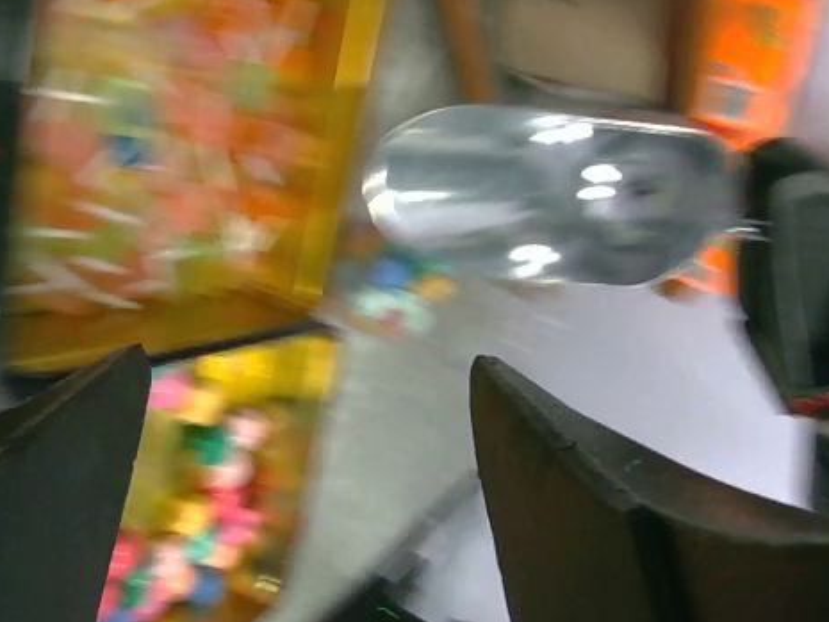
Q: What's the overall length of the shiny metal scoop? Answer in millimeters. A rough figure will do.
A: 120mm
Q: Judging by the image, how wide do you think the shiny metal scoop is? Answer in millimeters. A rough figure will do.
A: 53mm
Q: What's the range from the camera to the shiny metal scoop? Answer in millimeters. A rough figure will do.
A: 219mm
